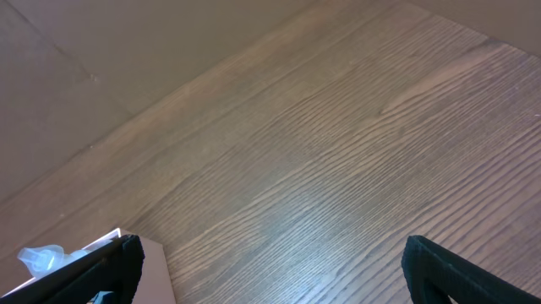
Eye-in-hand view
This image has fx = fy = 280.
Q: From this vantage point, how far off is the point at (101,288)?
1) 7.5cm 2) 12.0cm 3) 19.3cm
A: 1)
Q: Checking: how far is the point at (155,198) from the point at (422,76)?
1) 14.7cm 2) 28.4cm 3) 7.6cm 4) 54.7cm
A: 4)
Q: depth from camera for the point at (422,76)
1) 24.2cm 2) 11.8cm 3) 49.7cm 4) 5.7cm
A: 3)
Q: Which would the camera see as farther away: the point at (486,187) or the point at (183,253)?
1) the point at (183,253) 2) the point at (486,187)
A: 1)
